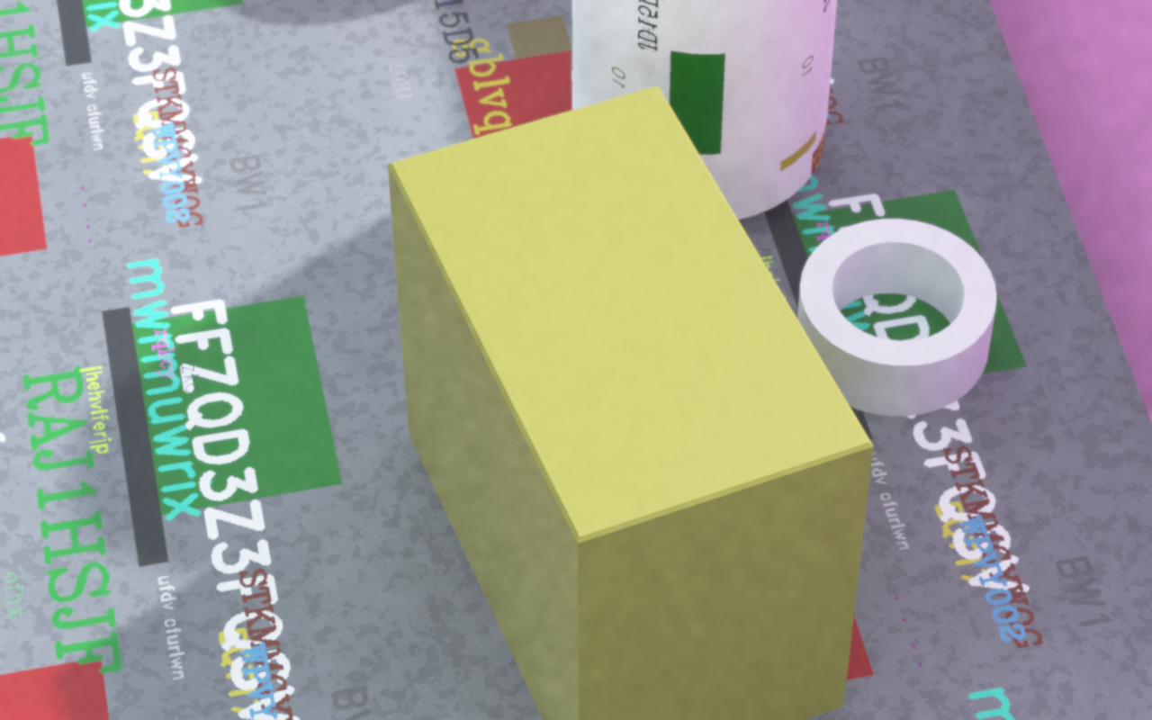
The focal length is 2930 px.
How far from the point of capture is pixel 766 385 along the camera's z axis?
23.24 inches

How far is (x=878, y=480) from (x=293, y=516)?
13.8 centimetres

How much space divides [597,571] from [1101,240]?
8.22 inches

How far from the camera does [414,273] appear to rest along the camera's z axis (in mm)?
639

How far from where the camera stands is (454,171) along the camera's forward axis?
0.629m

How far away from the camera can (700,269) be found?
2.003ft

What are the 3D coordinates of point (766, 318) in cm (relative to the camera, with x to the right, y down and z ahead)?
(3.9, -0.9, 60.2)

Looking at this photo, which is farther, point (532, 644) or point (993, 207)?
point (993, 207)

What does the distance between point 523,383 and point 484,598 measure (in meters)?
0.097

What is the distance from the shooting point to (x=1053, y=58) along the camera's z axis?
2.449ft

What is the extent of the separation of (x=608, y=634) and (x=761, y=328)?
7.0 cm

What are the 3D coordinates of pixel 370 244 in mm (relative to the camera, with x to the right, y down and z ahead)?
(-52, -29, 744)

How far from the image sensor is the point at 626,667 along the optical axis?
606 millimetres

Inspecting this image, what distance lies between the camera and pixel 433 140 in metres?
0.767

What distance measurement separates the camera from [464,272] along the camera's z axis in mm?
610

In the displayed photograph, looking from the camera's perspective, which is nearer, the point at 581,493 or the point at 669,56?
the point at 581,493

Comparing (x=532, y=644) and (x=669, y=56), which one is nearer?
(x=532, y=644)

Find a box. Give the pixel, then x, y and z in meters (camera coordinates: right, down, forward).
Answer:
(627, 422), at (0.010, 0.012, 0.584)
